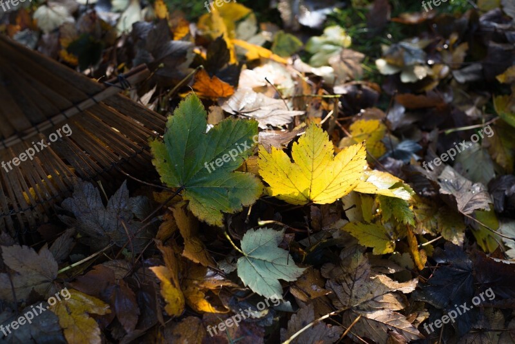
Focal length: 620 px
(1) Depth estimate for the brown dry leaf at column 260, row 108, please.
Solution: 83.0 centimeters
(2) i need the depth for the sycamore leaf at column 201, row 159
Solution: 70.7 centimeters
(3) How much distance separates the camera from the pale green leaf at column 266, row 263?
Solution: 68.7 centimeters
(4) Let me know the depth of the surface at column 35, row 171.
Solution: 70.0 centimeters
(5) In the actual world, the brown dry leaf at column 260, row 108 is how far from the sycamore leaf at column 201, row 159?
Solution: 15.7 centimeters
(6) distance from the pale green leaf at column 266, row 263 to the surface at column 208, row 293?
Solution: 7.6 centimeters
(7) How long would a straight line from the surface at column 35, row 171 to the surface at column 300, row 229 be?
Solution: 31.7 centimeters
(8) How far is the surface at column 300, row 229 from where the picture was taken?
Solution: 75.6 centimeters
